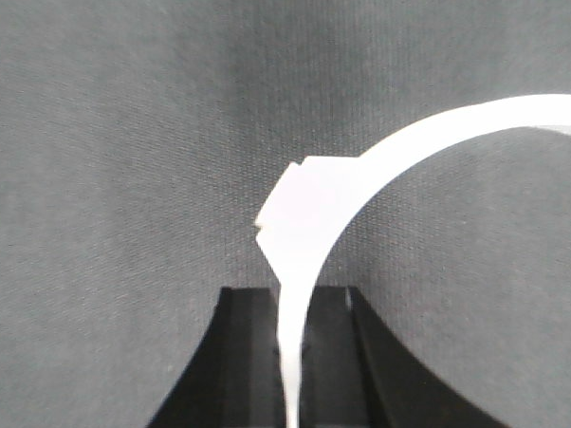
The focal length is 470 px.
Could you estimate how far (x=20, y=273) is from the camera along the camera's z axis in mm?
240

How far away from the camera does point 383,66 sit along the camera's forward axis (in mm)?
214

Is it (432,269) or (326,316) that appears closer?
(326,316)

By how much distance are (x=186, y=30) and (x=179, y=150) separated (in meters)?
0.057

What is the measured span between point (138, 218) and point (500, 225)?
172 millimetres

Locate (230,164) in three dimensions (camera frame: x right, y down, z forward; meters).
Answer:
(-0.027, -0.024, 0.226)

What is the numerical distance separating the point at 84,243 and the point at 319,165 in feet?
0.547

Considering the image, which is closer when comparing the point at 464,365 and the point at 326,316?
the point at 326,316

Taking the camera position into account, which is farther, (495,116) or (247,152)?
(247,152)

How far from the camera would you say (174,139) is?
0.744 ft

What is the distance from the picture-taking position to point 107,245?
0.235 meters

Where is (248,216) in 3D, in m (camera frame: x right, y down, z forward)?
(-0.018, 0.001, 0.227)

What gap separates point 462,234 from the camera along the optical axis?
0.722ft

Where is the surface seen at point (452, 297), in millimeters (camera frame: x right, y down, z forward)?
(79, 39, 224)

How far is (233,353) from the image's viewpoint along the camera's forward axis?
94 millimetres

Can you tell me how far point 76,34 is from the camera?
22.5cm

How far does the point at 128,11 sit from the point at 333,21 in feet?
0.320

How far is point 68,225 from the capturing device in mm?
235

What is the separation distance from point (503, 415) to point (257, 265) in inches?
5.35

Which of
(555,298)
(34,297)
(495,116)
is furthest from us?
(34,297)

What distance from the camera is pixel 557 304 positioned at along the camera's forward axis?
219mm

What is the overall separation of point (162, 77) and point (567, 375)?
0.776 feet

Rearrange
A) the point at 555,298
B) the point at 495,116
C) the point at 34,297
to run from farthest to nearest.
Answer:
the point at 34,297 > the point at 555,298 > the point at 495,116
